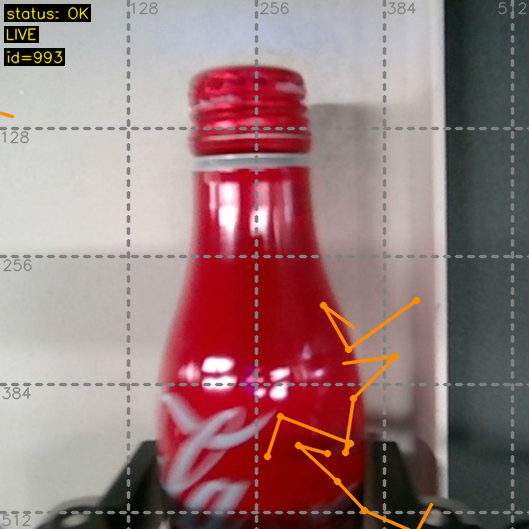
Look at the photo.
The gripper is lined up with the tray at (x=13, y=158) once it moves 9 cm left and 9 cm up.
